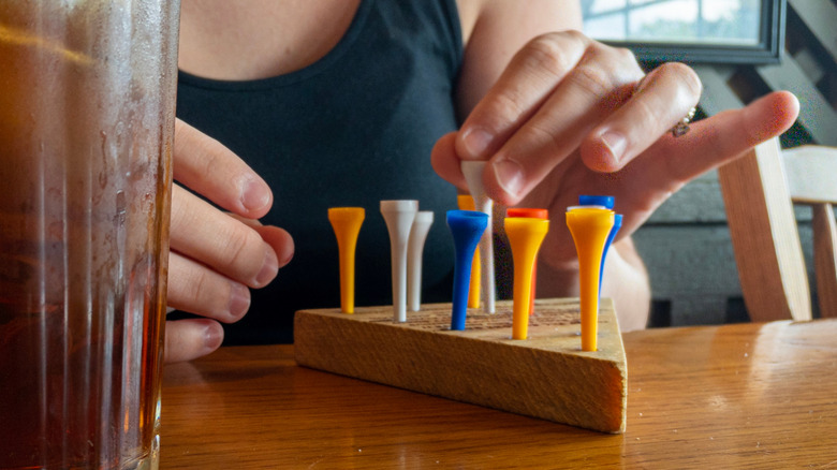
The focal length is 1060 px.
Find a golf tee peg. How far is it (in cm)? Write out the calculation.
Location: (488, 235)
Edge pixels: (474, 161), (493, 312)
Span in pixels = sqrt((493 - 474)**2 + (312 - 161)**2) = 152 px
Actual span ~ 4.5 cm
Distance from the camera = focal length * actual span / span in pixels = 1060 * 4.5 / 152 = 31.4 cm
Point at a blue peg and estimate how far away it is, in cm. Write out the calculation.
Location: (464, 258)
Edge pixels: (457, 328), (468, 210)
Span in pixels = sqrt((468 - 457)**2 + (328 - 210)**2) = 119 px
Actual span ~ 3.2 cm
Distance from the camera = focal length * actual span / span in pixels = 1060 * 3.2 / 119 = 28.5 cm
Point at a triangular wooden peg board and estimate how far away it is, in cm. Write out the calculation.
Location: (481, 360)
Edge pixels: (294, 334), (626, 376)
Span in pixels = sqrt((626 - 294)**2 + (376 - 334)**2) = 335 px
Actual span ~ 8.6 cm
Distance from the camera = focal length * actual span / span in pixels = 1060 * 8.6 / 335 = 27.2 cm
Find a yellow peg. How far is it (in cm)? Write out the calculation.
Location: (589, 263)
Edge pixels: (589, 207), (589, 350)
Span in pixels = 350 - 207 = 143 px
Actual span ~ 3.5 cm
Distance from the camera = focal length * actual span / span in pixels = 1060 * 3.5 / 143 = 25.9 cm
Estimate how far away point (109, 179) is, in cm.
19.1
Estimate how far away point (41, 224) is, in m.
0.19
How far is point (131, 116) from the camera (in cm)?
19.3
